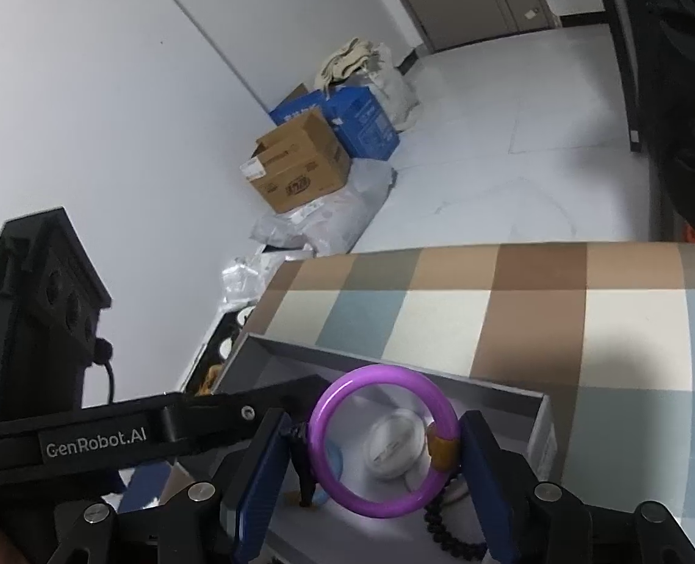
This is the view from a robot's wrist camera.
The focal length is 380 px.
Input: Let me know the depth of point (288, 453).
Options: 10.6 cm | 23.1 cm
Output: 10.6 cm
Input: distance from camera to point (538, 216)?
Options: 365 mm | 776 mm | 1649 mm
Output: 776 mm
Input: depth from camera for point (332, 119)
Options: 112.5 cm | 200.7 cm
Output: 112.5 cm
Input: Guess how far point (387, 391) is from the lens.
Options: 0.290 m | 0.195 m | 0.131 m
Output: 0.195 m
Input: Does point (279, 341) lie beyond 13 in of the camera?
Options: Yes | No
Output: No
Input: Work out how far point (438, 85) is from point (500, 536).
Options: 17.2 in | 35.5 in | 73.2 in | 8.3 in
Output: 73.2 in
